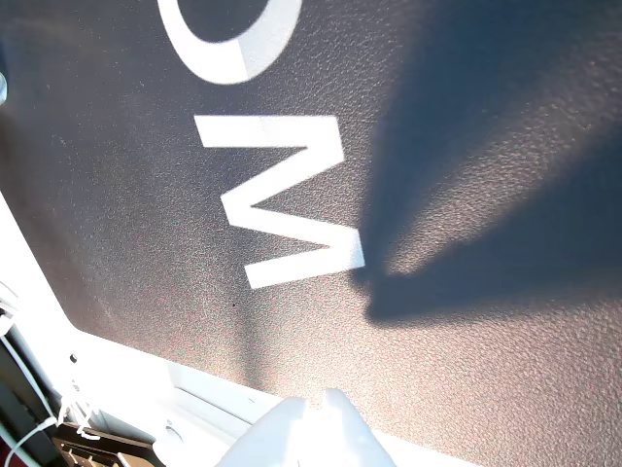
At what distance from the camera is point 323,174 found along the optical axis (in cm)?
8.4

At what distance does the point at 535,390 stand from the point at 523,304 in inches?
0.86

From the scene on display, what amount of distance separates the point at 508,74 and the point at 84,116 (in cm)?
12.8

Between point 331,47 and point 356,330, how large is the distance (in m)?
0.069

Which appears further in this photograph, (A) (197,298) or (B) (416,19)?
(A) (197,298)

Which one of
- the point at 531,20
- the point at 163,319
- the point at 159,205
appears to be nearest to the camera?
the point at 531,20

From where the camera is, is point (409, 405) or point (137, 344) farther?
point (137, 344)

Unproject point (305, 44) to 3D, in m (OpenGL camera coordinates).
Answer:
(0.001, 0.042, -0.074)

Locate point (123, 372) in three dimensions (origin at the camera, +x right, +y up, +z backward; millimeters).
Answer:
(-111, -73, -233)

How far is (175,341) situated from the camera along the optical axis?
163 millimetres

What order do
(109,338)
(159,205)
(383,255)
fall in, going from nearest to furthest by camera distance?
(383,255)
(159,205)
(109,338)

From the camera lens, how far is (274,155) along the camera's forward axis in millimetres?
89

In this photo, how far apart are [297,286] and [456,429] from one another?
57mm

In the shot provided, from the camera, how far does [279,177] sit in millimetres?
91

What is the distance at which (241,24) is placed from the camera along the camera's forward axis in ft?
0.261

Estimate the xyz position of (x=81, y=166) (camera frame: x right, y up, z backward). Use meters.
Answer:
(-0.085, 0.035, -0.144)

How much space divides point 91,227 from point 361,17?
14.4 cm

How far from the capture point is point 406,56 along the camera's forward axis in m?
0.065

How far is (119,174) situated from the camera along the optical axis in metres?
0.130

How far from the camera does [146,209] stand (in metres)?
0.131

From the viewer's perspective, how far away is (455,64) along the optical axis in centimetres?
6.1

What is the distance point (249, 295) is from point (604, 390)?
9.0cm
